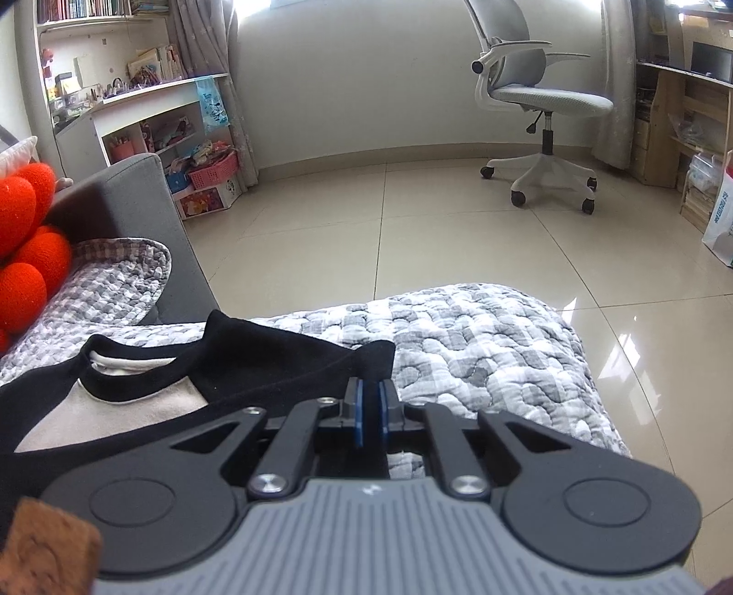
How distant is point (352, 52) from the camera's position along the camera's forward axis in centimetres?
144.5

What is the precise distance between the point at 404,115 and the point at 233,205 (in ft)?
3.450

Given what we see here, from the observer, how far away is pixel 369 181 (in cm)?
161.8

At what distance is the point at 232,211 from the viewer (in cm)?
163.9

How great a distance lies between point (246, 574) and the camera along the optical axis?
0.034 meters

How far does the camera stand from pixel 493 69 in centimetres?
101.4

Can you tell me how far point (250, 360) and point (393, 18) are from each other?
1.893 m

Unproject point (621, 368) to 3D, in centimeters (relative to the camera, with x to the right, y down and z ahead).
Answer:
(55.8, 14.2, 58.9)

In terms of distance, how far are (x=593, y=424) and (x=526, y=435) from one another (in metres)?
0.121

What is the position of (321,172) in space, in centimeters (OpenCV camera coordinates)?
(-26.9, -76.0, 186.7)

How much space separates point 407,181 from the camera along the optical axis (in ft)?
5.112

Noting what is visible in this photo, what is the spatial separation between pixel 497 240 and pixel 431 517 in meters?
1.105

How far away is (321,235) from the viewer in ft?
4.079

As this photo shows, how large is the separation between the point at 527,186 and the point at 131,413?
1420mm

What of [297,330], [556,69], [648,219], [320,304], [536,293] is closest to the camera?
[297,330]

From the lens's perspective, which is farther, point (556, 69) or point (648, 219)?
point (556, 69)

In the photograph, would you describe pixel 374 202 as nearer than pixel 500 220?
No

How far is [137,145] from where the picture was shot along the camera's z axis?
1.200 meters

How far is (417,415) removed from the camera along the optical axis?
3.67 inches

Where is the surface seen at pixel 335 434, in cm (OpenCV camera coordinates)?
(-0.9, 3.6, 8.9)

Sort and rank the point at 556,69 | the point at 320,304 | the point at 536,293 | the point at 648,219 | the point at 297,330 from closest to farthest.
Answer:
the point at 297,330 < the point at 536,293 < the point at 320,304 < the point at 648,219 < the point at 556,69

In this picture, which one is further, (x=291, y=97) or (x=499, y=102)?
(x=291, y=97)

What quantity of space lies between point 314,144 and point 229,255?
0.918 metres
